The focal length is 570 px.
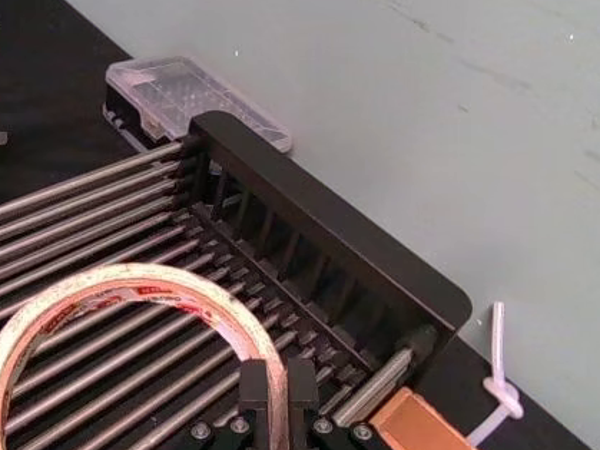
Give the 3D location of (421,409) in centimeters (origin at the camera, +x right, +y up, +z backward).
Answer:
(6.5, -9.9, -31.3)

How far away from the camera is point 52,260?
1.143 ft

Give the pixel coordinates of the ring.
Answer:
(119,386)

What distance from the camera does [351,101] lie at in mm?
416

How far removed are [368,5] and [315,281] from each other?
18.8cm

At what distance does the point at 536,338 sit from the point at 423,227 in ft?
0.335

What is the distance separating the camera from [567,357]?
368 mm

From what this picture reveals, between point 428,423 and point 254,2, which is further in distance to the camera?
point 254,2

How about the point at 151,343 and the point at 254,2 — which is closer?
the point at 151,343

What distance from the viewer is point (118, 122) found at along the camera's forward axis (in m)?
0.482

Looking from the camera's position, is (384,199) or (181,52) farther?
(181,52)

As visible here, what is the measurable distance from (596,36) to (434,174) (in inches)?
5.03

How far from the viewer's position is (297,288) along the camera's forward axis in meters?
0.378

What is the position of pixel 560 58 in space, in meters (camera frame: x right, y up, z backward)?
(0.140, 0.090, -0.310)

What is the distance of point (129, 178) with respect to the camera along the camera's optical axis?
35.2 cm

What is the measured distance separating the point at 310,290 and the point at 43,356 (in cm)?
16.2

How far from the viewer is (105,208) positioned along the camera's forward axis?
35.2cm

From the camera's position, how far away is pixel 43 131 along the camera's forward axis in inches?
18.31
